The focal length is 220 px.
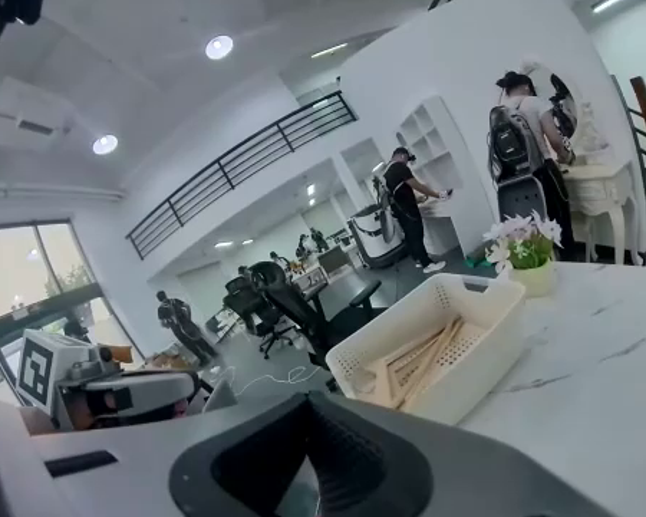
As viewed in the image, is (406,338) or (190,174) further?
(190,174)

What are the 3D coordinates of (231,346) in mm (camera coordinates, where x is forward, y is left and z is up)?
(3899, 1837, -1750)

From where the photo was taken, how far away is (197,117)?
12.692 feet

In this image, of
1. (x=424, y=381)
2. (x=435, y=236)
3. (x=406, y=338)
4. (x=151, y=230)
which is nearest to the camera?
(x=424, y=381)

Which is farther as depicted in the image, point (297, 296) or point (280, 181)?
point (280, 181)

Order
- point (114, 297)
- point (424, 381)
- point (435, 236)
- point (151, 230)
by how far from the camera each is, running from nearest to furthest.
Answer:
1. point (424, 381)
2. point (435, 236)
3. point (114, 297)
4. point (151, 230)

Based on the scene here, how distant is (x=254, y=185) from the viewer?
4305 millimetres

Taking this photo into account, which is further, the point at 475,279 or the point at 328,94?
the point at 328,94

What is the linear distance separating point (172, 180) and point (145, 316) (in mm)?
3112

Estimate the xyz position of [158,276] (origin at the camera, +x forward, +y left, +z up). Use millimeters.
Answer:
(4529, 4046, -344)

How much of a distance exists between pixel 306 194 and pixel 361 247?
6.132 feet

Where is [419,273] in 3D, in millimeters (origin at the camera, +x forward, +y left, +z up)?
(2766, -1290, -180)

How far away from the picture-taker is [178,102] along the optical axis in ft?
12.07

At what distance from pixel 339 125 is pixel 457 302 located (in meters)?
4.73

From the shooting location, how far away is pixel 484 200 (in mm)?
2247

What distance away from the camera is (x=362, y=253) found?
401.6 centimetres

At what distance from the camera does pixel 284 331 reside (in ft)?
9.73

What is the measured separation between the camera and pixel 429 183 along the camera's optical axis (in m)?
2.98

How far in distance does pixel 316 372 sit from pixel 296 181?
3776 mm

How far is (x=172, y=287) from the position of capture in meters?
4.74

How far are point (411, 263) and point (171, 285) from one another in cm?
542.4

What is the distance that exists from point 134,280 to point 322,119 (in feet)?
17.92

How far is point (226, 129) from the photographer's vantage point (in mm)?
4025
